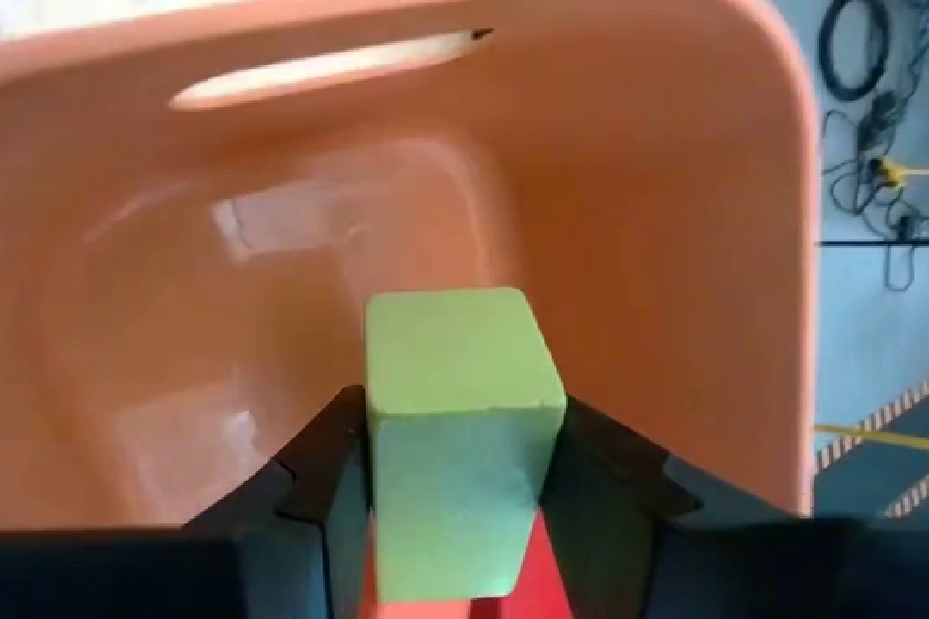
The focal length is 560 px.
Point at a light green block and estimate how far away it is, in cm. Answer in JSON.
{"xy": [465, 387], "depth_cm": 8.4}
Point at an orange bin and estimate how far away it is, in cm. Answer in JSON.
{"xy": [117, 250], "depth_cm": 12.3}
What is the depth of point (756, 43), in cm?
8.4
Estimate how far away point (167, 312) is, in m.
0.13
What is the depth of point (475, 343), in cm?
9.2
